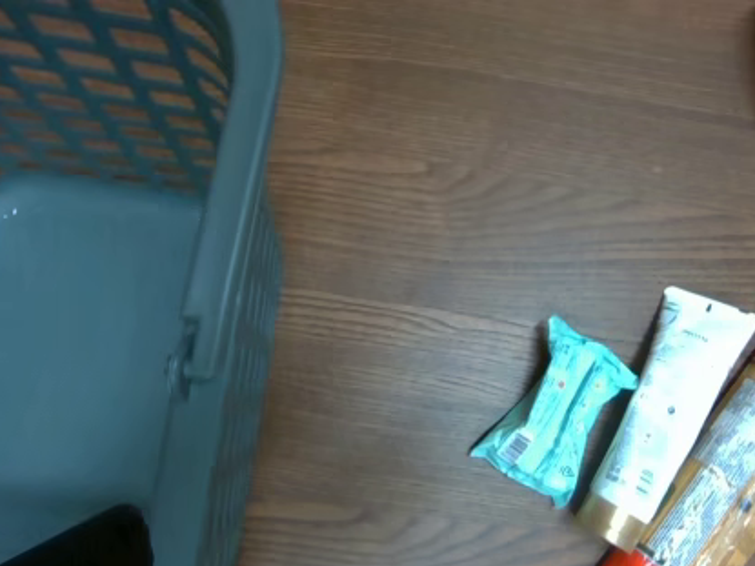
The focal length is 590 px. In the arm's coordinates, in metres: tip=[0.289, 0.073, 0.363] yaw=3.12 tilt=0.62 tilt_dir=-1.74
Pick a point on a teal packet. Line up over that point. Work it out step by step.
Teal packet: pixel (532, 446)
Where the gripper would land: (398, 445)
Error right in the picture ≈ 0.098 m
Error up in the picture ≈ 0.001 m
Picture right, in the arm's axes = (cos(yaw), sin(yaw)) = (cos(3.12), sin(3.12)) = (-1.000, 0.022)
Picture up, in the arm's axes = (-sin(yaw), cos(yaw)) = (-0.022, -1.000)
Move = error right × picture right + error up × picture up = 0.098 × (-1.000, 0.022) + 0.001 × (-0.022, -1.000) = (-0.098, 0.001) m
Goal = tip + move = (0.289, 0.073) + (-0.098, 0.001) = (0.191, 0.074) m
Distance to move = √((-0.098)² + 0.001²) = 0.098 m
Lined up already (within 0.02 m)? 0.098 ≥ 0.02, so no
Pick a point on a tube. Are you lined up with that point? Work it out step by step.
Tube: pixel (706, 328)
Where the gripper would land: (398, 445)
Error right in the picture ≈ 0.240 m
Error up in the picture ≈ 0.093 m
Picture right, in the arm's axes = (cos(yaw), sin(yaw)) = (cos(3.12), sin(3.12)) = (-1.000, 0.022)
Picture up, in the arm's axes = (-sin(yaw), cos(yaw)) = (-0.022, -1.000)
Move = error right × picture right + error up × picture up = 0.240 × (-1.000, 0.022) + 0.093 × (-0.022, -1.000) = (-0.242, -0.088) m
Goal = tip + move = (0.289, 0.073) + (-0.242, -0.088) = (0.047, -0.015) m
Distance to move = √((-0.242)² + (-0.088)²) = 0.258 m
Lined up (within 0.02 m)? 0.258 ≥ 0.02, so no
